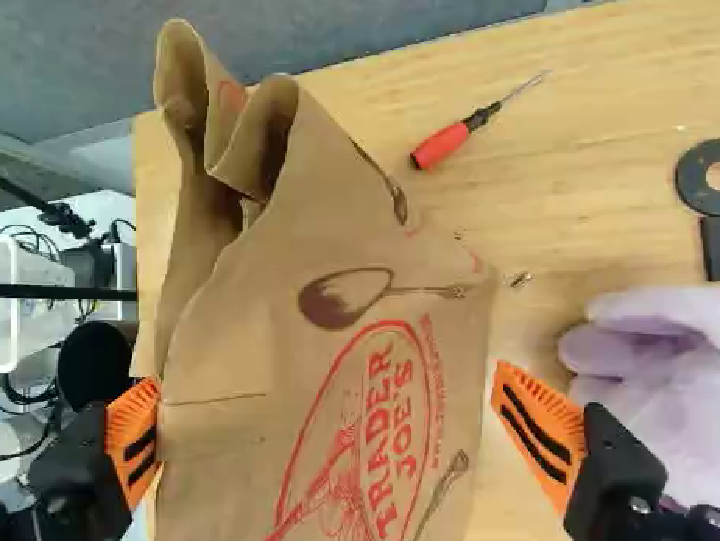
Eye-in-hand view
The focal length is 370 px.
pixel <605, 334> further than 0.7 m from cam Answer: No.
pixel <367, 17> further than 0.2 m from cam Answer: Yes.
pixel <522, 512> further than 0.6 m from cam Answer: No.
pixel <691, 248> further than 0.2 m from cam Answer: Yes.
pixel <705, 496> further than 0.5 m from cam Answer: No.
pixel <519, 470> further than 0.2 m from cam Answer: Yes.
